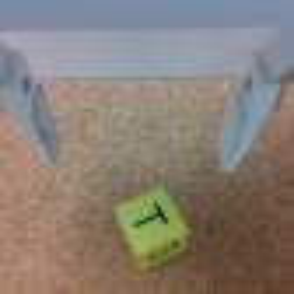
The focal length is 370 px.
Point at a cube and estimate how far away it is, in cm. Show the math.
Position in the image: (152, 225)
Edges: (126, 240), (179, 213)
Span in the image = √((179 - 126)² + (240 - 213)²) = 59 px
Physical span ≈ 3.5 cm
Depth = focal length · physical span / span in the image = 370 · 3.5 / 59 = 21.9 cm
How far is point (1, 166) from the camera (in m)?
0.278
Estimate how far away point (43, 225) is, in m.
0.253
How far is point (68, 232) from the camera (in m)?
0.250
